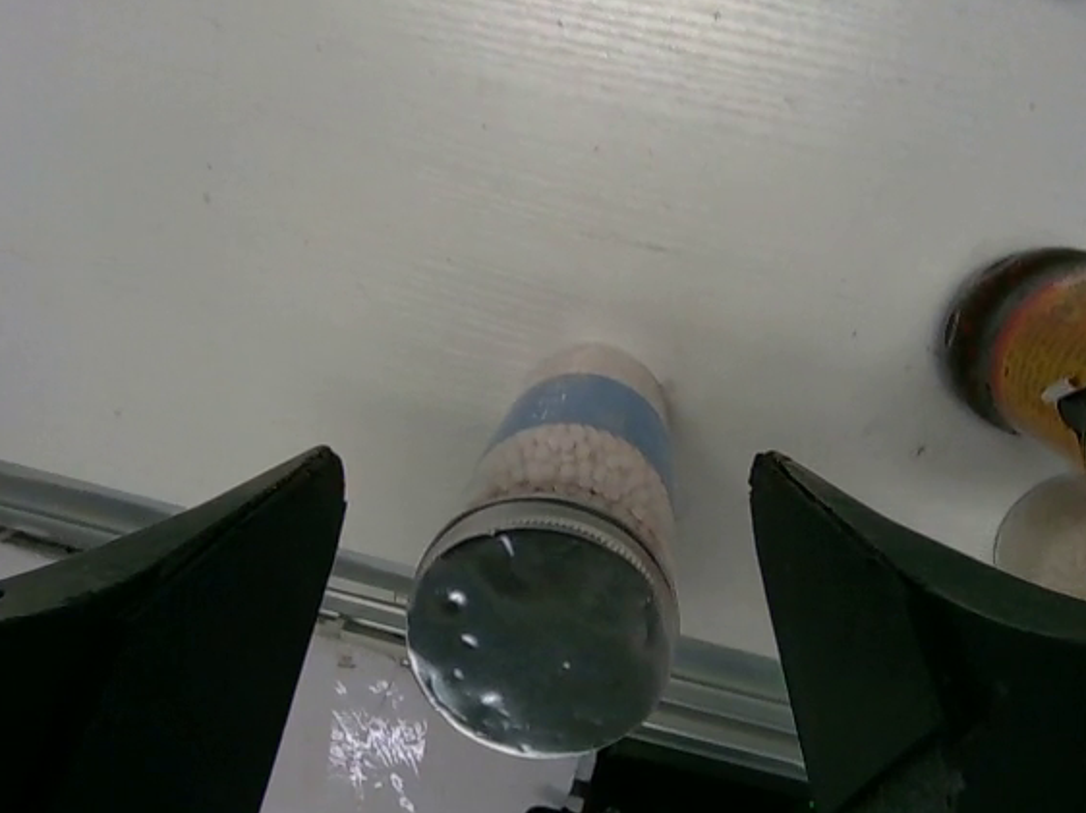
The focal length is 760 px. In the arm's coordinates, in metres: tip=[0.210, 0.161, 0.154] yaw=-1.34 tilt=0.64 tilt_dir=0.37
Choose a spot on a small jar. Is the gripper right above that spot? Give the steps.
Small jar: at (542, 620)
Spot straight below the gripper: (601, 332)
Offset right in the image ≈ 0.000 m
Offset up in the image ≈ -0.029 m
Image right, in the arm's axes = (cos(yaw), sin(yaw)) = (cos(-1.34), sin(-1.34)) = (0.229, -0.973)
Image up, in the arm's axes = (-sin(yaw), cos(yaw)) = (0.973, 0.229)
Move = offset right * image right + offset up * image up = 0.000 * (0.229, -0.973) + (-0.029) * (0.973, 0.229) = (-0.028, -0.007) m
Goal = tip + move = (0.210, 0.161) + (-0.028, -0.007) = (0.182, 0.154) m
Distance to move = sqrt((-0.028)^2 + (-0.007)^2) = 0.029 m
Lined up (within 0.02 m)? 0.029 >= 0.02, so no
